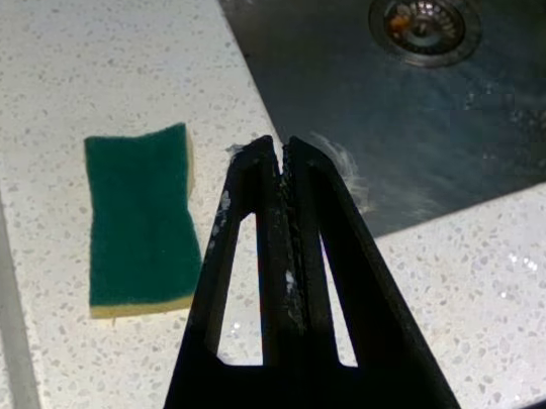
> I'm trying to figure out if the round drain or the green sponge is closer to the camera. Which?
The green sponge.
> Verify: width of the green sponge > 90 mm? (Y/N)
N.
> How much is the distance from the green sponge near (145,251) to the round drain near (423,19)?
About 505 mm.
